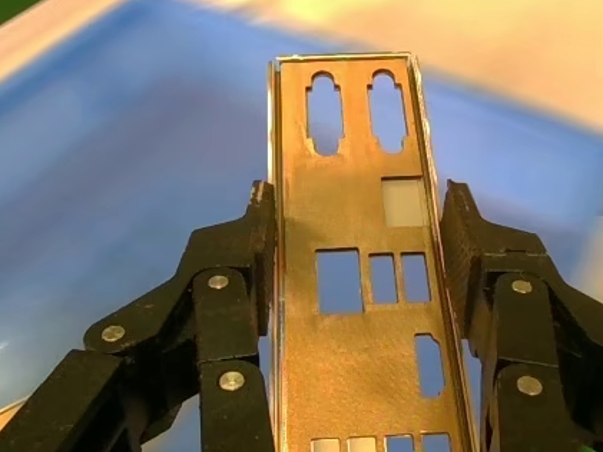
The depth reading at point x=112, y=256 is 389 mm.
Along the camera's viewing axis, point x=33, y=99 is 404 mm out.
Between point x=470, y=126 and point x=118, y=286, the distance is 228 mm.
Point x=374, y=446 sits 139 mm from the camera.
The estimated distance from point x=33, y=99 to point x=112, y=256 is 116 mm.
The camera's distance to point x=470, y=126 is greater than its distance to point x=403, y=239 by 199 mm.
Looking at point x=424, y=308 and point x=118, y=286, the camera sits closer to point x=424, y=308.
